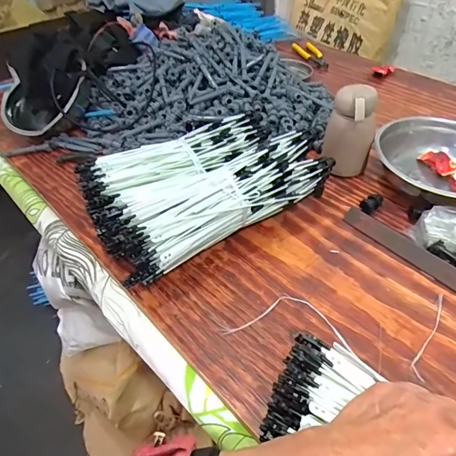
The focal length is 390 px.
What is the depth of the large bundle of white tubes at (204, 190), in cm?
58.7
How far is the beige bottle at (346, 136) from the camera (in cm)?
65.2
